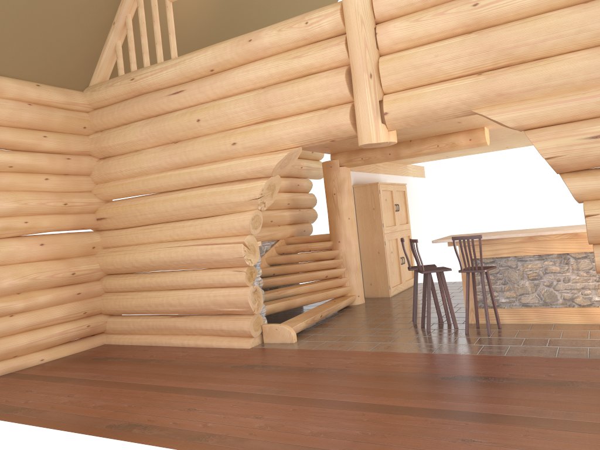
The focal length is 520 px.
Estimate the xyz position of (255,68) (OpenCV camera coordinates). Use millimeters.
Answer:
(-621, -2193, 7297)

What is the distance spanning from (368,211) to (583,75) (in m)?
5.99

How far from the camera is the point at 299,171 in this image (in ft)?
37.8

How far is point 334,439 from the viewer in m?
4.06

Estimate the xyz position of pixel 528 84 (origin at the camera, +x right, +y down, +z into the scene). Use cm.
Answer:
(243, -149, 552)

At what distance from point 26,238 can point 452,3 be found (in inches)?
272

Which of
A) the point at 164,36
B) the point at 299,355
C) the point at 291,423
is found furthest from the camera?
the point at 164,36

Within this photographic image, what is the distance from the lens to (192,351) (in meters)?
7.70

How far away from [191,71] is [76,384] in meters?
4.68

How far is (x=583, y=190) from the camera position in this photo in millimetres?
5386

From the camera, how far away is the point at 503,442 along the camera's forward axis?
12.2 ft

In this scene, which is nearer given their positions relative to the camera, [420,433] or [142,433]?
[420,433]

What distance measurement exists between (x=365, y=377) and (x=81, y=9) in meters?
6.99

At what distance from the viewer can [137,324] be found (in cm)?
865

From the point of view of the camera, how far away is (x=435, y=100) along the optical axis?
6005 mm

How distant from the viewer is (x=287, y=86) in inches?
275

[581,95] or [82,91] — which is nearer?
[581,95]

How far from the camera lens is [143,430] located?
468 centimetres

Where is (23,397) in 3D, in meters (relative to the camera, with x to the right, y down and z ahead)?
(-3.28, 2.05, 6.18)

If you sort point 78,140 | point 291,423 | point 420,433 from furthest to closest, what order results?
point 78,140, point 291,423, point 420,433

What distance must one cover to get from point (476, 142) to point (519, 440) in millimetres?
6293

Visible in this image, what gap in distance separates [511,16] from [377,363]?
416 centimetres
